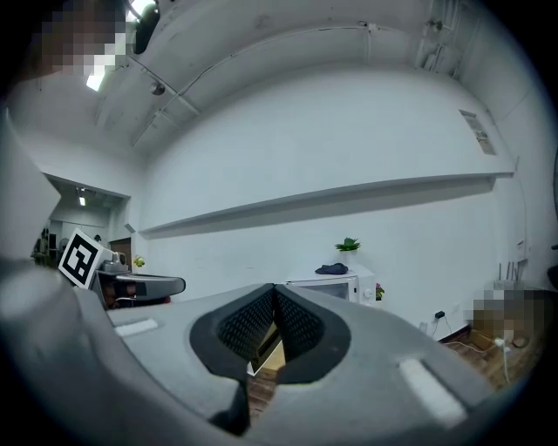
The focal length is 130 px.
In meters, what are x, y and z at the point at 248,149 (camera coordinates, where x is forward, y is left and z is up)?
(1.036, 0.253, 0.623)

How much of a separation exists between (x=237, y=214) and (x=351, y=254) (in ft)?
3.142

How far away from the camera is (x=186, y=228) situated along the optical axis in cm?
140.6

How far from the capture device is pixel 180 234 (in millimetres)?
1443

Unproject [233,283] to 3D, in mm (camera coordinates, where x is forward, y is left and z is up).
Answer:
(1105, 412, -567)

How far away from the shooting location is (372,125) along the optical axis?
718mm

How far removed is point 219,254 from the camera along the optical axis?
118.9cm

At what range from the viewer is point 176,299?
1390 millimetres

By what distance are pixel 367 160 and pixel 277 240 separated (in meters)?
0.852

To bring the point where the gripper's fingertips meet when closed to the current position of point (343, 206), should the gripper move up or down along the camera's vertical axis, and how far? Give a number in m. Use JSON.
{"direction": "up", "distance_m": 0.159}

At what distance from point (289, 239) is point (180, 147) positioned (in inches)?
79.49

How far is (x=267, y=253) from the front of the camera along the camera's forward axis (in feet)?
3.378

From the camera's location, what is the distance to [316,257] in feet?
2.966

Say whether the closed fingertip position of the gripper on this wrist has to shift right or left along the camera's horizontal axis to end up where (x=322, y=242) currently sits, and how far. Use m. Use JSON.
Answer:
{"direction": "right", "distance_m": 0.318}

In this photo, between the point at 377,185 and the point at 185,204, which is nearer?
the point at 377,185

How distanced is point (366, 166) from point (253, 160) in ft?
2.724

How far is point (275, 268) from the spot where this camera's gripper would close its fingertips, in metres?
0.941

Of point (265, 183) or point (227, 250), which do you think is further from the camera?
point (227, 250)

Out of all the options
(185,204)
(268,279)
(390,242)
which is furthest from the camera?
(185,204)

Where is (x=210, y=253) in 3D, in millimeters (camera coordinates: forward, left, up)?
(1229, 686, -327)

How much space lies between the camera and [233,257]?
113.2 cm

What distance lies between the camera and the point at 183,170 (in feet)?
4.445

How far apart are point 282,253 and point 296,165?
0.654 metres

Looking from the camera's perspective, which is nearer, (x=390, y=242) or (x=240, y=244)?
(x=390, y=242)

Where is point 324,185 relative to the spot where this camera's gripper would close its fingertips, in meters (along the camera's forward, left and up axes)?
(0.682, -0.299, 0.278)

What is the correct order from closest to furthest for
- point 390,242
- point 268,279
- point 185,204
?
point 390,242, point 268,279, point 185,204

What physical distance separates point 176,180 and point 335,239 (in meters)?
1.874
